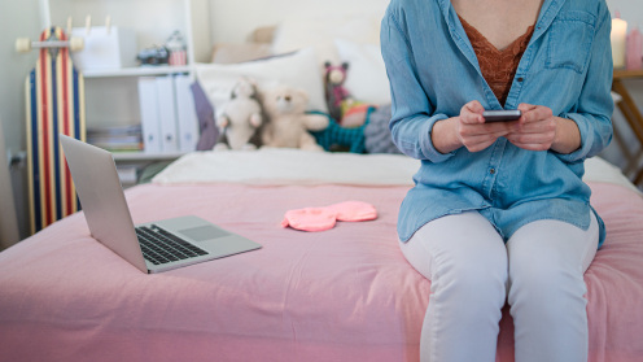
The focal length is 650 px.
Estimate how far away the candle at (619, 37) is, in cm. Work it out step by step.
Endpoints: (618, 12), (614, 67)
Real size ~ 21.9 cm
Size in the image = sqrt((618 - 614)**2 + (67 - 12)**2) = 55 px
Depth = focal length * real size / size in the image = 650 * 21.9 / 55 = 258.8 cm
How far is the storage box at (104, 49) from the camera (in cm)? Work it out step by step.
Endpoints: (72, 54), (136, 53)
Real size ~ 26.8 cm
Size in the image = sqrt((136 - 72)**2 + (54 - 53)**2) = 64 px
Depth = focal length * real size / size in the image = 650 * 26.8 / 64 = 272.2 cm
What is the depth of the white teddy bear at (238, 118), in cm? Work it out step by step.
Endpoints: (241, 78), (237, 150)
Real size ~ 26.5 cm
Size in the image = sqrt((241 - 237)**2 + (150 - 78)**2) = 72 px
Depth = focal length * real size / size in the image = 650 * 26.5 / 72 = 239.2 cm
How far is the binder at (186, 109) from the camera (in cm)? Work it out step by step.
Endpoints: (183, 75), (190, 152)
Real size ~ 32.2 cm
Size in the image = sqrt((190 - 183)**2 + (152 - 75)**2) = 77 px
Depth = focal length * real size / size in the image = 650 * 32.2 / 77 = 271.8 cm
